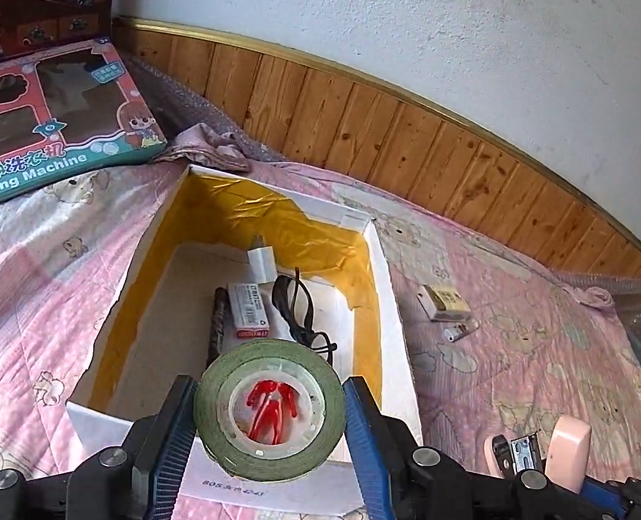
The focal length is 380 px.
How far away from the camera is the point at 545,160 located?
27.71 inches

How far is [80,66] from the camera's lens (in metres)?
0.494

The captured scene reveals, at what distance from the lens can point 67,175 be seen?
1.391ft

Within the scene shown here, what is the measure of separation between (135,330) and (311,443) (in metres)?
0.273

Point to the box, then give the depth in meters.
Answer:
(387, 301), 0.344 meters

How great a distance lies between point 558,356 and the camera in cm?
60.2

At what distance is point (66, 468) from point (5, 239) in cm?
29.7

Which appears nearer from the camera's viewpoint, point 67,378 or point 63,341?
point 67,378

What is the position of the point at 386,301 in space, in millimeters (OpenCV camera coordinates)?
(62, 38, 348)

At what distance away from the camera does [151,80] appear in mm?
642

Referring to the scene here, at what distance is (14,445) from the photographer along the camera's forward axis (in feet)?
0.678

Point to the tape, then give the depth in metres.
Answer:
[270,411], 0.114 metres

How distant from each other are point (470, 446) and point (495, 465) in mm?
43

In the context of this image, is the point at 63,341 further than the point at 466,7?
No

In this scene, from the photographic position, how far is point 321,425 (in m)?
0.114

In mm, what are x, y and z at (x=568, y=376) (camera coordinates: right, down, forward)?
(467, 201, 564)

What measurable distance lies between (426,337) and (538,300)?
0.412 m

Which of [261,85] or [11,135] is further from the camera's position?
[261,85]

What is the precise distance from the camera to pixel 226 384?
0.371 feet
